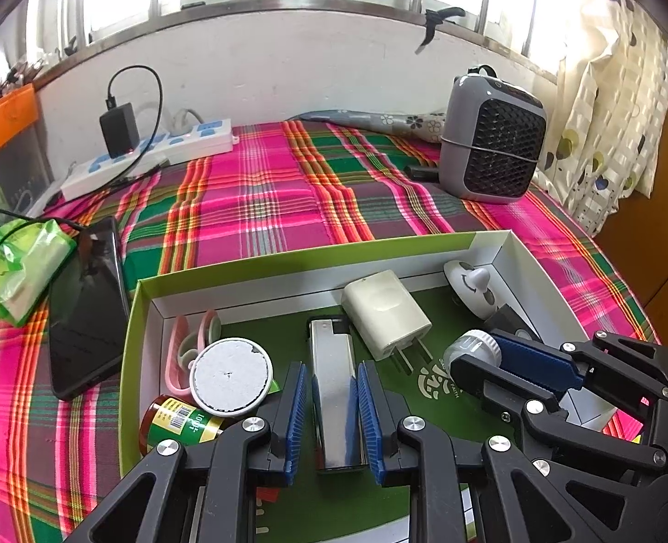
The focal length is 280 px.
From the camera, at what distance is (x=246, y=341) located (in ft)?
0.352

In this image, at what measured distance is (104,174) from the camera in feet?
0.832

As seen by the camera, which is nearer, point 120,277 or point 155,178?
point 120,277

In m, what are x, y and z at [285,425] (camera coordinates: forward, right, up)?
(0.073, -0.014, -0.045)

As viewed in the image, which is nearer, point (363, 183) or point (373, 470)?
point (373, 470)

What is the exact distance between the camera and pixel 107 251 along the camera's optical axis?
17.0 centimetres

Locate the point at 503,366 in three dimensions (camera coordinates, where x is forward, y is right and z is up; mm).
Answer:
(123, 89, -47)

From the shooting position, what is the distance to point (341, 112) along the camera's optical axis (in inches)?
14.90

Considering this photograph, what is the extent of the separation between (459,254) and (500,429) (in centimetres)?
11.3

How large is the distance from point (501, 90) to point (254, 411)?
0.950ft

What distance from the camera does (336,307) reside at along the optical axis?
0.159 meters

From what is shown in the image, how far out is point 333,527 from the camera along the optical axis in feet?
0.266

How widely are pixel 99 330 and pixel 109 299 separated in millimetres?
24

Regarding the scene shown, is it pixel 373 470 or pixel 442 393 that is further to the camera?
pixel 442 393

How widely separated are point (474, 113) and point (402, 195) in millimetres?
104

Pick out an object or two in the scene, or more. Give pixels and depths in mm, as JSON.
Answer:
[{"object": "cream charger", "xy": [386, 315], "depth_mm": 135}]

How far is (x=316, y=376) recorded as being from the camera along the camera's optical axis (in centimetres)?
12.1

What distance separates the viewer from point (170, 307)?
0.138 meters
